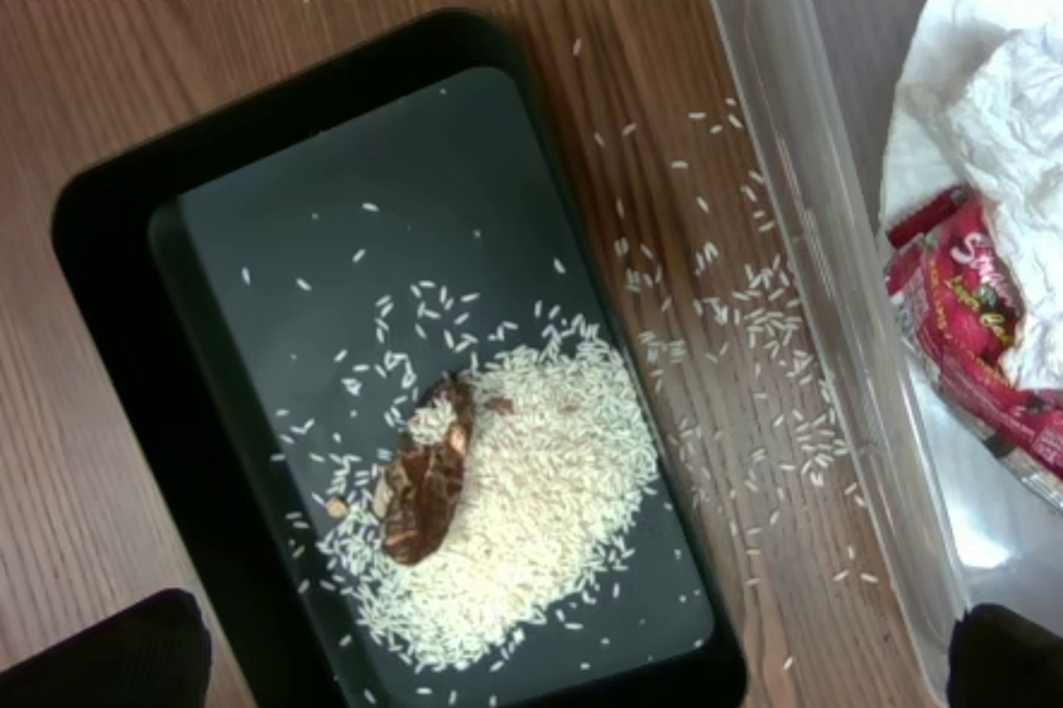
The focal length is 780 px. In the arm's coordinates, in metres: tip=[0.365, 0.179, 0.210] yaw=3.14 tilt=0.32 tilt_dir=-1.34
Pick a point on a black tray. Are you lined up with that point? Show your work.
Black tray: at (401, 130)
Spot straight below the gripper: (624, 371)
Gap right in the image ≈ -0.086 m
Gap up in the image ≈ 0.091 m
Image right, in the arm's axes = (cos(yaw), sin(yaw)) = (cos(3.14), sin(3.14)) = (-1.000, 0.002)
Image up, in the arm's axes = (-sin(yaw), cos(yaw)) = (-0.002, -1.000)
Move = gap right · image right + gap up · image up = -0.086 · (-1.000, 0.002) + 0.091 · (-0.002, -1.000) = (0.086, -0.091) m
Target = tip + move = (0.365, 0.179) + (0.086, -0.091) = (0.451, 0.088) m
Distance to move = √(0.086² + (-0.091)²) = 0.125 m
Lined up (within 0.02 m)? 0.125 ≥ 0.02, so no
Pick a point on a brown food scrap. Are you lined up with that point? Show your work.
Brown food scrap: at (423, 478)
Spot straight below the gripper: (624, 371)
Gap right in the image ≈ -0.074 m
Gap up in the image ≈ -0.040 m
Image right, in the arm's axes = (cos(yaw), sin(yaw)) = (cos(3.14), sin(3.14)) = (-1.000, 0.002)
Image up, in the arm's axes = (-sin(yaw), cos(yaw)) = (-0.002, -1.000)
Move = gap right · image right + gap up · image up = -0.074 · (-1.000, 0.002) + (-0.040) · (-0.002, -1.000) = (0.074, 0.040) m
Target = tip + move = (0.365, 0.179) + (0.074, 0.040) = (0.439, 0.219) m
Distance to move = √(0.074² + 0.040²) = 0.084 m
Lined up (within 0.02 m)? 0.084 ≥ 0.02, so no
